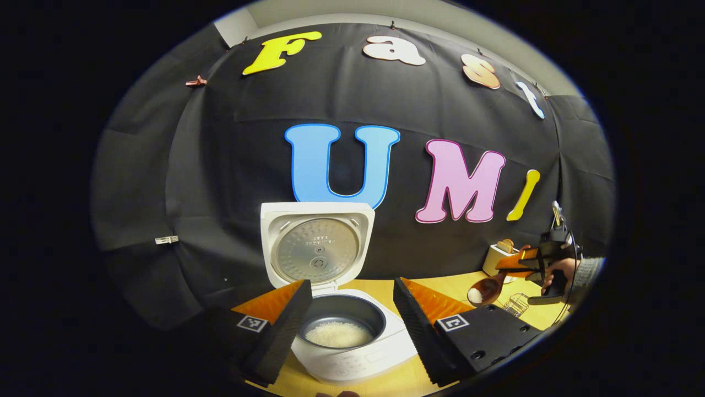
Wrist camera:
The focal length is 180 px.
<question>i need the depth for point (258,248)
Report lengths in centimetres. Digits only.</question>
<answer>61.4</answer>
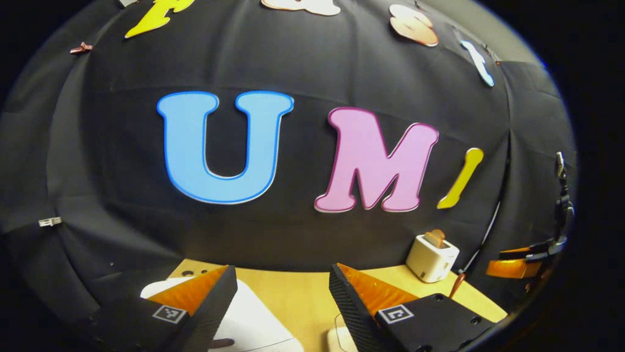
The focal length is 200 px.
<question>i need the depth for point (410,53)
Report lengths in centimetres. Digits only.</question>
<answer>44.6</answer>
